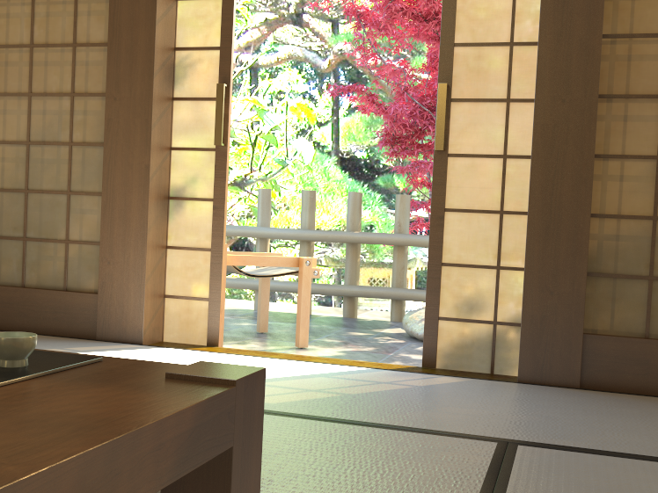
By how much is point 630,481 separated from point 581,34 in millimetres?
1934

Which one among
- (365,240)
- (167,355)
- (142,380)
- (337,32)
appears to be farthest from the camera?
(337,32)

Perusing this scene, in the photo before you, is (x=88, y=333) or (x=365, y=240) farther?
(x=365, y=240)

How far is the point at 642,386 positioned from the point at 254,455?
2.30 m

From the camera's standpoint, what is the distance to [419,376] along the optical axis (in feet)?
10.8

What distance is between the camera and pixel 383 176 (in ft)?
32.2

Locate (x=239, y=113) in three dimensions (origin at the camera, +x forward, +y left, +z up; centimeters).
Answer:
(981, 111, 166)

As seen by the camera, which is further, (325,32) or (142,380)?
(325,32)

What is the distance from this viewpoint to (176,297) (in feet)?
13.0

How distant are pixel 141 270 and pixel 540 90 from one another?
2.03 m

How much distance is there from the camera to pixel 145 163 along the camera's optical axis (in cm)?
379

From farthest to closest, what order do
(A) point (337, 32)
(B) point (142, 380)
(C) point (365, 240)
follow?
1. (A) point (337, 32)
2. (C) point (365, 240)
3. (B) point (142, 380)

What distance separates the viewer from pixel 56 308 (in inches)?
158

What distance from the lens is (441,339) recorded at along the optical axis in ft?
11.7

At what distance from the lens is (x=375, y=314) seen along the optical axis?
25.2ft

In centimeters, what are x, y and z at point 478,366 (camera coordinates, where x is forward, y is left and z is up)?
(353, -68, -54)

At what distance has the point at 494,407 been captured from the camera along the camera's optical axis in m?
2.76

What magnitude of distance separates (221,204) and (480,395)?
1651mm

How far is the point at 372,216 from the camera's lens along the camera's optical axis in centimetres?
984

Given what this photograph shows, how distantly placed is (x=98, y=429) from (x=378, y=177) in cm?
896

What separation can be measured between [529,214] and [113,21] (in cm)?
220

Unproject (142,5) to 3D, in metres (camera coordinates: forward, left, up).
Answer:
(3.79, 0.89, 1.16)

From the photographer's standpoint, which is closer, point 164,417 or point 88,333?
point 164,417
